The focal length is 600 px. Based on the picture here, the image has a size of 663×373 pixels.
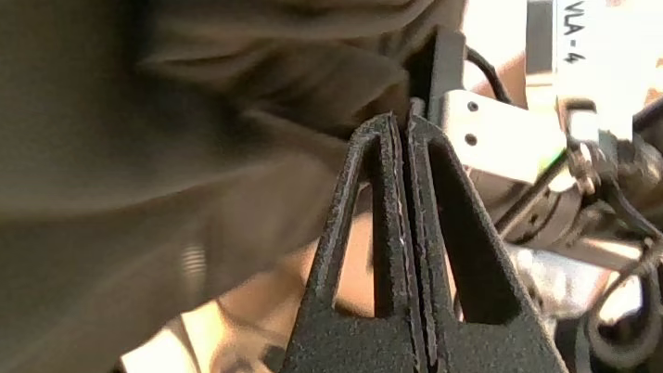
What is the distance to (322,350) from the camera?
80 mm

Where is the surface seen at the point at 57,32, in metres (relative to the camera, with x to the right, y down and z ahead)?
(-0.080, -0.045, 0.174)

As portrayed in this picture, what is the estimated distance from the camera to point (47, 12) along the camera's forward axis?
170 mm

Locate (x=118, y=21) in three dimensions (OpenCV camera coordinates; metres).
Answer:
(-0.068, -0.053, 0.192)

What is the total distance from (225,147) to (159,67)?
0.040 meters

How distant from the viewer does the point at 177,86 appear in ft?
0.696

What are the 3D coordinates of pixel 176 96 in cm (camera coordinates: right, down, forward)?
(-5.4, -3.2, 21.3)

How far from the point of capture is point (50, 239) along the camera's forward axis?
0.211 m

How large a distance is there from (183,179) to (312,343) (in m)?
0.146

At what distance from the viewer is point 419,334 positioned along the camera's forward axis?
82 mm

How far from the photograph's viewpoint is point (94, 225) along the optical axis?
224 mm

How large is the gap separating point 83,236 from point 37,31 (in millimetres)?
83

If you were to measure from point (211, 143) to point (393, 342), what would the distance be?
156 mm

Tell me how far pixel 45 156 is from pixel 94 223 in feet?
0.174

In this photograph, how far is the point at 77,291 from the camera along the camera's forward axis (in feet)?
0.756

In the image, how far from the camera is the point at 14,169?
170 mm

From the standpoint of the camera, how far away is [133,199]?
20.6cm

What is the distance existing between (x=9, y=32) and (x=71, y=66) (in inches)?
0.86
